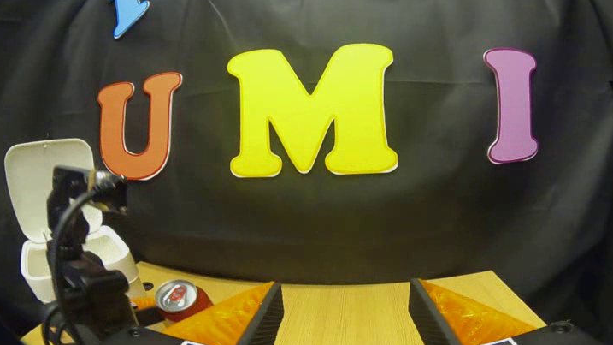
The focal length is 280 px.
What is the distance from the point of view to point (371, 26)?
509mm

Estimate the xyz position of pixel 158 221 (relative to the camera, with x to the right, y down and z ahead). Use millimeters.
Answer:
(-404, 149, 658)

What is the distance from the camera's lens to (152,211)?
0.657 m

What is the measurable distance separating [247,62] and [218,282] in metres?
0.637

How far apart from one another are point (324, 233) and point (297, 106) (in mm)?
317

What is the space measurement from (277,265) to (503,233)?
584mm

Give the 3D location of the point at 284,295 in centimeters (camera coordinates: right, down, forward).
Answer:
(-6.5, 34.8, 62.4)

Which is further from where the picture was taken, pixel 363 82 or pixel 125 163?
pixel 125 163

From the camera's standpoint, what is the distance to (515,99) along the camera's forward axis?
46.8 centimetres

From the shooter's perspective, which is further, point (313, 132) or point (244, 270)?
point (244, 270)

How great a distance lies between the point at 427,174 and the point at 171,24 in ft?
2.614

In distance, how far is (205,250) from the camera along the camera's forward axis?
658 millimetres

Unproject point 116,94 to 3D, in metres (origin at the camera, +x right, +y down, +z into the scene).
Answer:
(-0.576, -0.248, 0.646)

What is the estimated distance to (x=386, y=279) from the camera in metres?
0.629

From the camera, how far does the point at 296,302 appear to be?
59.2 cm

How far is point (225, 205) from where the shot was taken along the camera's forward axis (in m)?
0.619

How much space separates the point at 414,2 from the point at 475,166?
1.505 feet

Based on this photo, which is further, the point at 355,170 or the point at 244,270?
the point at 244,270

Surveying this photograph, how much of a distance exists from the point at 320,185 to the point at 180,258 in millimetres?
473

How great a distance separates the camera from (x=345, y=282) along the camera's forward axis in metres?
0.647

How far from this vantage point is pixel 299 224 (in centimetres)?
60.1
